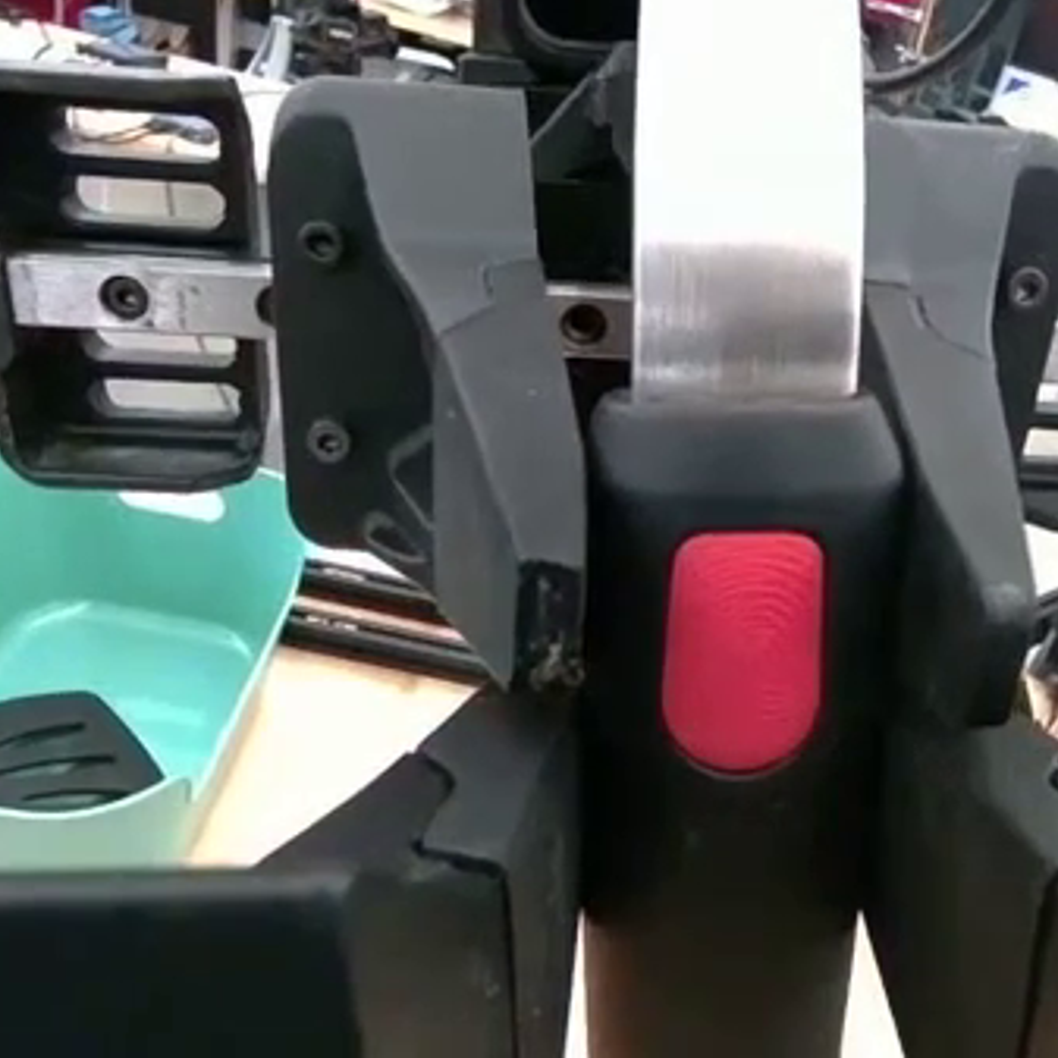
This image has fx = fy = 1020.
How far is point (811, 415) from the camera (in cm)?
7.7
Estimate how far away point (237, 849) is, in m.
0.515
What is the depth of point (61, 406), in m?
0.148
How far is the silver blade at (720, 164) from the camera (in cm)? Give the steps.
True size ≈ 1.7 cm
Edge pixels: (635, 163), (861, 166)
Size in the image = √((861 − 635)² + (166 − 163)²) = 226 px
Distance = focal length × true size ÷ size in the image = 1020 × 1.7 ÷ 226 = 7.7 cm
